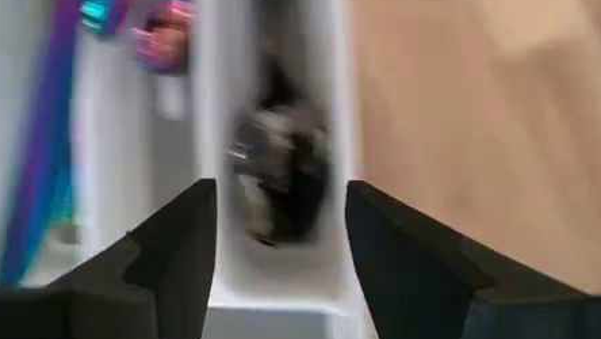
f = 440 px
**If the gripper moves 3 cm in the direction it points, is it still short of the dark spoons at 279,168, or not?**
Yes

**Does the ray from the fingers go within 1.5 cm of the dark spoons at 279,168?**
No

